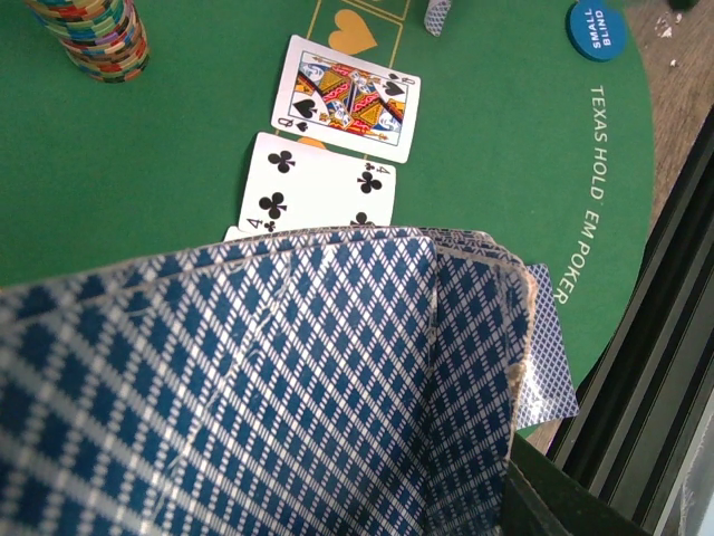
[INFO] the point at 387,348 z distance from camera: 6.5 centimetres
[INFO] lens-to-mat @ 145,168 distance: 23.7 centimetres
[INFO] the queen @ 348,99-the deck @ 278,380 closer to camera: the deck
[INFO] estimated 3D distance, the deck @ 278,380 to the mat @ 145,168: 22.4 centimetres
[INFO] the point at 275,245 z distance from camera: 5.2 centimetres
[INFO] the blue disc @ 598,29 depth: 31.7 centimetres
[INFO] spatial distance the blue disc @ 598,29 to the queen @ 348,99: 20.3 centimetres
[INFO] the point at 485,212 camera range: 28.3 centimetres
